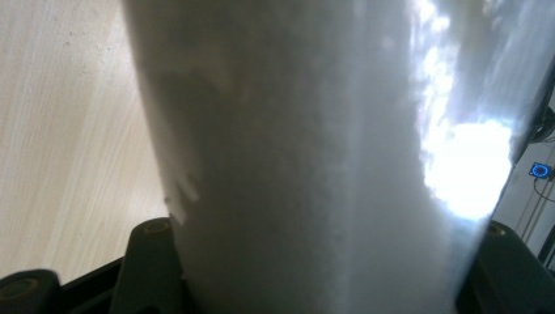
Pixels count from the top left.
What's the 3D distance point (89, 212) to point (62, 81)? ~3.0 in
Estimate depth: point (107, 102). ~5.8 in
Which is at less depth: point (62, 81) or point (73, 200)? Point (62, 81)
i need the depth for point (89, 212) ~6.4 in
